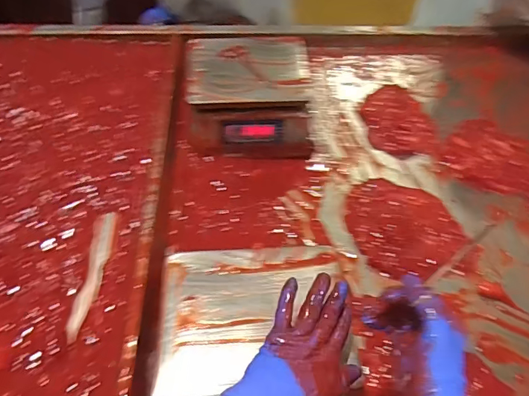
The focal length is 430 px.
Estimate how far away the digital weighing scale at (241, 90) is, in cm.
85.3
